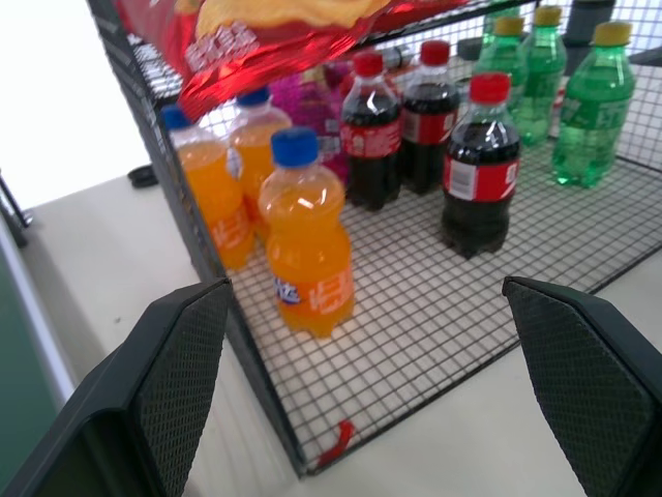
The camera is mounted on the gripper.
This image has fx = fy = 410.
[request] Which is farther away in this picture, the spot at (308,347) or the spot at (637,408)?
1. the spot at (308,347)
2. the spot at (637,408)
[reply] 1
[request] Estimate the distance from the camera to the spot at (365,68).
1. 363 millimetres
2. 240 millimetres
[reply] 1
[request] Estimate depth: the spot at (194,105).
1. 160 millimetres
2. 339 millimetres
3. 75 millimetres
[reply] 1
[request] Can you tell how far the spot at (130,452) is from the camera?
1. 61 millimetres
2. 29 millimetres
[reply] 1
